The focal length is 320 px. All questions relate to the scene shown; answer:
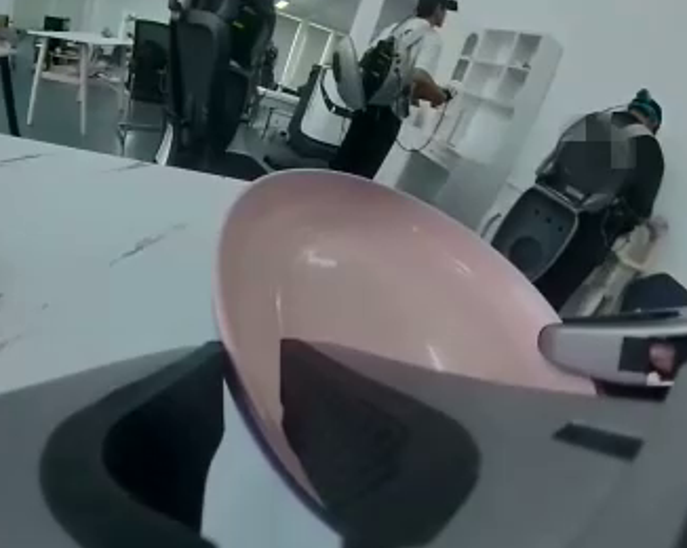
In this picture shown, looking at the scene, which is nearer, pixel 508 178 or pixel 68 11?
pixel 508 178

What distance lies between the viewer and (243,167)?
3.588ft

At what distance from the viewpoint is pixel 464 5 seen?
9.046ft

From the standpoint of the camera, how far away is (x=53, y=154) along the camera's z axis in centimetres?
27.0

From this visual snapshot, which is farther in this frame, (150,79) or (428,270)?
(150,79)

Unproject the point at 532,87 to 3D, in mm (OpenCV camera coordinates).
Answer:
(1521, -1283, 2113)

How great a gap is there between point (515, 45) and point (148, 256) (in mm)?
2987

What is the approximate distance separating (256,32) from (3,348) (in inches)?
58.42

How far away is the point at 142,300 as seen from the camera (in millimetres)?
215

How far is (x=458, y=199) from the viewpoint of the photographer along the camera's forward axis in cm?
250.3

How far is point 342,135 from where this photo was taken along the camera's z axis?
3.227 metres

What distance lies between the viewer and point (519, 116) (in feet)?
7.322

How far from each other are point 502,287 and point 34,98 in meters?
2.782

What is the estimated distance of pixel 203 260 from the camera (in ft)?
0.926

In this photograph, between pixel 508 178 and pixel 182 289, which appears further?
pixel 508 178

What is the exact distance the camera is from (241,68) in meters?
1.161

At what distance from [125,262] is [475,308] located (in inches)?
10.26

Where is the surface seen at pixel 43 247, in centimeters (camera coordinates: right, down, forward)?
(-24.0, -0.7, 18.7)

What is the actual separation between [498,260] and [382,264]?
70 millimetres

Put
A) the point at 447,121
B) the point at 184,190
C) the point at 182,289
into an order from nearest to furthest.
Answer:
the point at 182,289, the point at 184,190, the point at 447,121

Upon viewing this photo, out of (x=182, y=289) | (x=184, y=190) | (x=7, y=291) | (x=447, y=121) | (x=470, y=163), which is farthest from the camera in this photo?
(x=447, y=121)

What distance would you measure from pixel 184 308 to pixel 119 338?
58 millimetres

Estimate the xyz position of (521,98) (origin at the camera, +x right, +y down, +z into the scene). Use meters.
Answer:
(1.425, -1.214, 2.149)
